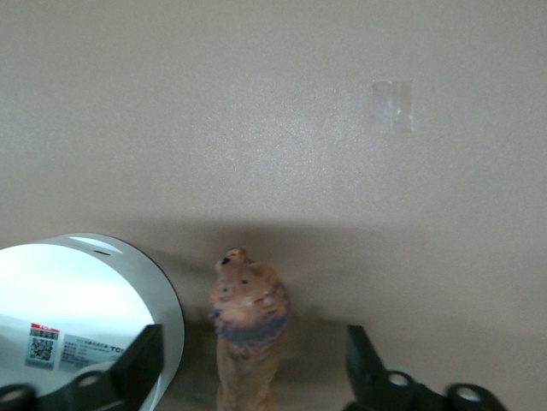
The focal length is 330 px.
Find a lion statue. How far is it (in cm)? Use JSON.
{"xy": [247, 320], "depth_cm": 11.9}
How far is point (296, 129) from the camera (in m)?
0.189
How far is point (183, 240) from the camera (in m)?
0.193
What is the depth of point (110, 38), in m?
0.186
